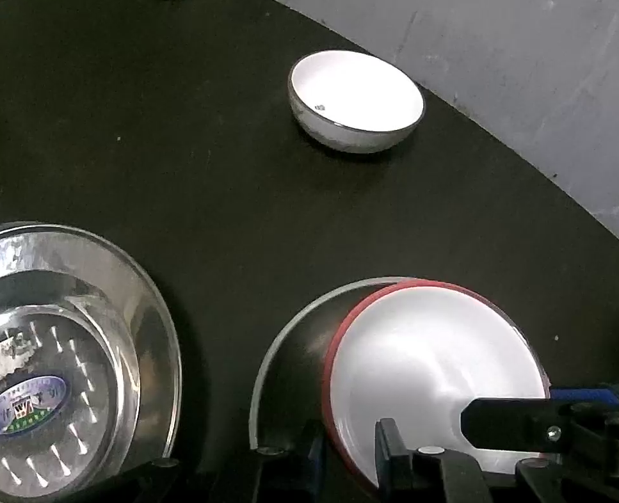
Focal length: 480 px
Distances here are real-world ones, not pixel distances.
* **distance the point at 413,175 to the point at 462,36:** 12.6 centimetres
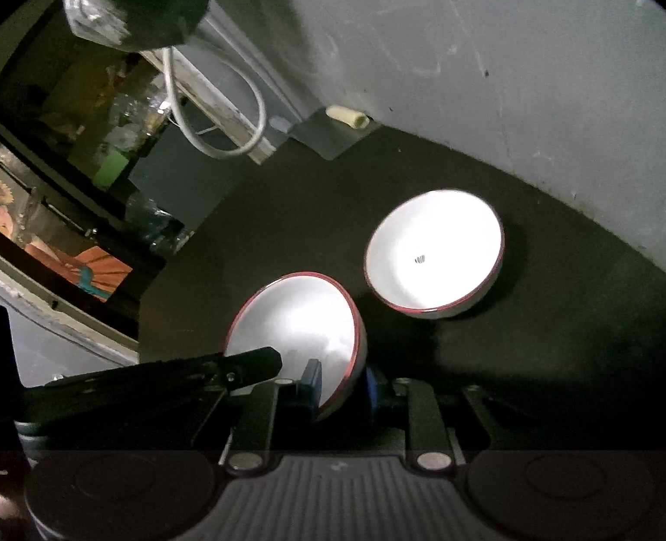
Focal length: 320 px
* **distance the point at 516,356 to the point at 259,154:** 73.6 centimetres
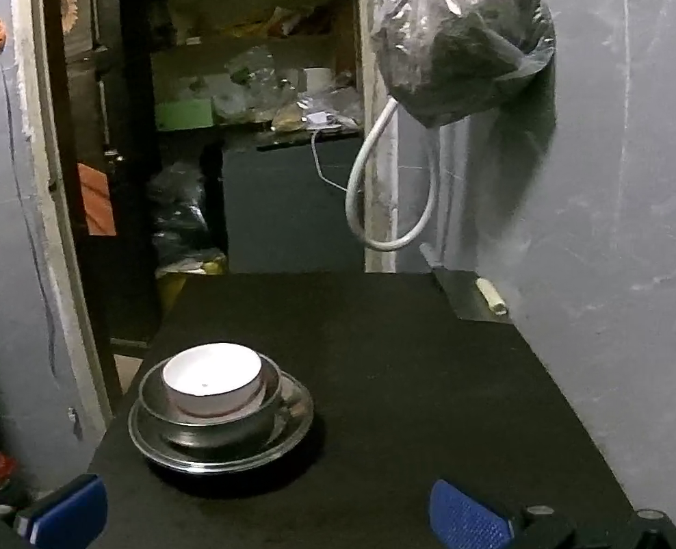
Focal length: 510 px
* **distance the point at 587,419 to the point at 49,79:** 117.5 centimetres
